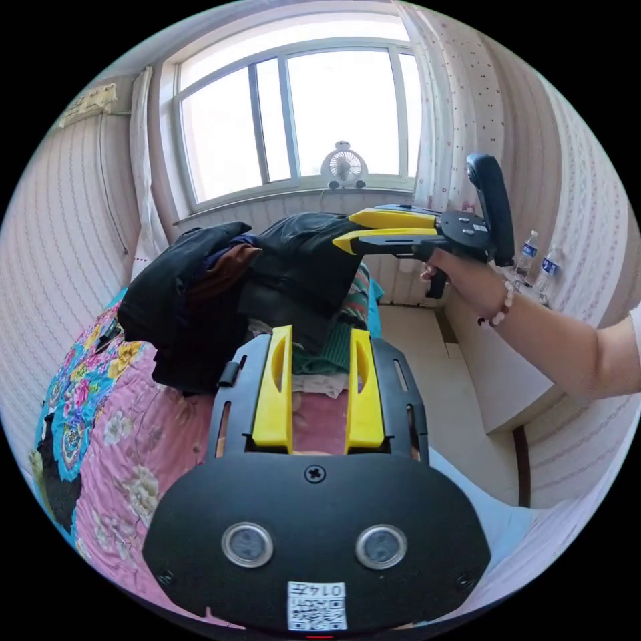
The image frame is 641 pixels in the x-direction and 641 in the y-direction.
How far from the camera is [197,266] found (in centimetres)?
28.9

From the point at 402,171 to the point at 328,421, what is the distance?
1.638m

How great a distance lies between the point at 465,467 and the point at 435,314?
128.4cm

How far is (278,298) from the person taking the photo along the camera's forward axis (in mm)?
340

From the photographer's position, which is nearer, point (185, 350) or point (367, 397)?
point (367, 397)

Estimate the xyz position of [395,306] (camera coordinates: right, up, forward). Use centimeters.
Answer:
(68.0, 18.6, 166.9)

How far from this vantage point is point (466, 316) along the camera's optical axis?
46.93 inches

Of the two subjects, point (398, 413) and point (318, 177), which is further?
point (318, 177)

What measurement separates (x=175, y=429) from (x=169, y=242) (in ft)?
6.410

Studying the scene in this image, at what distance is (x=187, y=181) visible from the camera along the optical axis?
1.210 metres

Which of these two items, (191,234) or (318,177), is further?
(318,177)

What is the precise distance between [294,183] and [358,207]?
571 millimetres

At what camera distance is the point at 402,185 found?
1106 mm

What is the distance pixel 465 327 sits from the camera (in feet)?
3.963

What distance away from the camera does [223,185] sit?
1.311 meters

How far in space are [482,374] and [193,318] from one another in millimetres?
1493

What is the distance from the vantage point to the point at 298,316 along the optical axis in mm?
340

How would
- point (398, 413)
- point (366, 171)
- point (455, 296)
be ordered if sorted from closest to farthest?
point (398, 413) < point (366, 171) < point (455, 296)

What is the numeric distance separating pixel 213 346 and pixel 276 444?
0.403 m

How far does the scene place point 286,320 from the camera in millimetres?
334

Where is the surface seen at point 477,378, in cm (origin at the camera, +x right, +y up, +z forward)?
(105.8, -35.6, 99.2)

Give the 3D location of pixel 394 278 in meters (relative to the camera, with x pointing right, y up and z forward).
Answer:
(0.611, 0.406, 1.492)

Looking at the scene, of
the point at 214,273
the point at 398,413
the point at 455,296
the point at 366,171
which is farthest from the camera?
the point at 455,296
